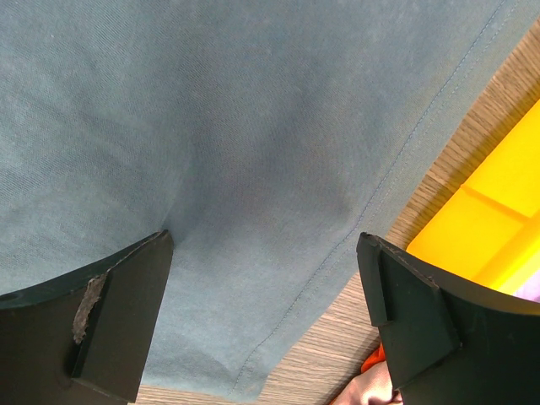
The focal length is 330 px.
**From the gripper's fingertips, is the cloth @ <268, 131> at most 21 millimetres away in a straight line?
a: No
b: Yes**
a

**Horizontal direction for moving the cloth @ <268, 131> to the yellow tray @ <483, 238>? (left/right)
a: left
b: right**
b

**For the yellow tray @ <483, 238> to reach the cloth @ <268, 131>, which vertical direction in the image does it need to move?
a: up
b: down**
a

